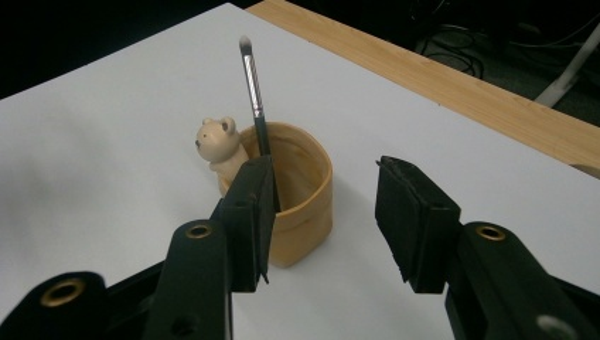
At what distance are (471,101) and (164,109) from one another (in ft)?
1.176

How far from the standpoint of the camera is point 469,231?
6.9cm

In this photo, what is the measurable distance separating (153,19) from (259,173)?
24.70 inches

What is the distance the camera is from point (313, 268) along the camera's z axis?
0.741ft

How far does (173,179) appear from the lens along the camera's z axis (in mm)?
291

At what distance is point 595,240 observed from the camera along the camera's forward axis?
0.223 metres

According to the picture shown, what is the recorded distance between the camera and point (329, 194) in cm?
18.7

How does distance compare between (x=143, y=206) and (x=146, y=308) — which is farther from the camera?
(x=143, y=206)

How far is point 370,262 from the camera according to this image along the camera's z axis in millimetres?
225

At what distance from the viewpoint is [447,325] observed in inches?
7.70

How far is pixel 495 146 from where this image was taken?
0.934 ft

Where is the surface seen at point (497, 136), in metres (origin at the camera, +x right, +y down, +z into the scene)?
(0.189, -0.031, 0.292)

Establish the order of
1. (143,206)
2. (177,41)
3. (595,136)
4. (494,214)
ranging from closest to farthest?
(494,214) < (143,206) < (595,136) < (177,41)

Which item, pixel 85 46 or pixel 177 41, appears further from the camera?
pixel 85 46

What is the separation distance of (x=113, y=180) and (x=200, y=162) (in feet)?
0.275

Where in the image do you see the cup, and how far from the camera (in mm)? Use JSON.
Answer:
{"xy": [304, 186], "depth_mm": 246}

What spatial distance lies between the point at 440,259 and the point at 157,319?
6.4 centimetres

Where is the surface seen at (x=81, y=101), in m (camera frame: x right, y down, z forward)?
(-0.272, -0.085, 0.381)
